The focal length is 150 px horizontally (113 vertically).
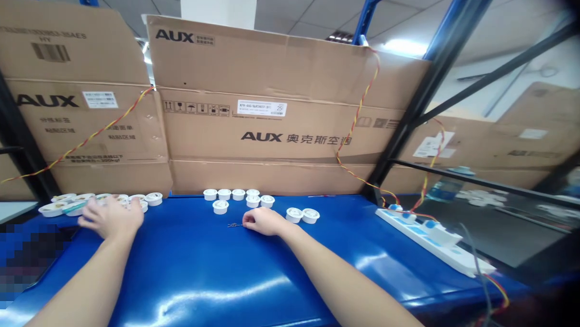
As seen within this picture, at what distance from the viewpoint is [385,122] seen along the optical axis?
636 millimetres

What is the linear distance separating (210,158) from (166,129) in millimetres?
175

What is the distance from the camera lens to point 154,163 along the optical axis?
38.0 centimetres

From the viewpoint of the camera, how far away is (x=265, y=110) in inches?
17.41

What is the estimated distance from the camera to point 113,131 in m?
0.301

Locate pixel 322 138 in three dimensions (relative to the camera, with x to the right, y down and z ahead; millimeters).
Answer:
(100, -109, 558)

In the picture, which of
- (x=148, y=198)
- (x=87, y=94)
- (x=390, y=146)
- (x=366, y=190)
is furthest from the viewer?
(x=366, y=190)

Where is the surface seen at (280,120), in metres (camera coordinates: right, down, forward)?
(-0.033, -0.175, 0.473)

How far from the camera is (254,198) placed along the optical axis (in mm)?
503

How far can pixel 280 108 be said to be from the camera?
17.92 inches

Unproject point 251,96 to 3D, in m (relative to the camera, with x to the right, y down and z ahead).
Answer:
(-0.106, -0.247, 0.410)

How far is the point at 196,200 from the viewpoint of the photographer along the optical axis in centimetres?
47.8

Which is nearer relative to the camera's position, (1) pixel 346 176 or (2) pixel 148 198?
(2) pixel 148 198

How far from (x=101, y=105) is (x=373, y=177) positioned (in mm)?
968

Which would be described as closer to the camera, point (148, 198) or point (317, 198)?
point (148, 198)

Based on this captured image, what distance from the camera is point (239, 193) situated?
53.0 centimetres

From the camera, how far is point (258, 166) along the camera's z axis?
0.533 meters

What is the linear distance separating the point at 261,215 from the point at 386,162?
0.561m

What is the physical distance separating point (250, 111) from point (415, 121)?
1.834ft

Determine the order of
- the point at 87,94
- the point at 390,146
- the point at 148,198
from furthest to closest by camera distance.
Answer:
1. the point at 390,146
2. the point at 148,198
3. the point at 87,94

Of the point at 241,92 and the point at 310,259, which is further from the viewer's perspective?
the point at 241,92

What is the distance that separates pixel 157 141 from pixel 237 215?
0.387m

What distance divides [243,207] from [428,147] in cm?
79.7
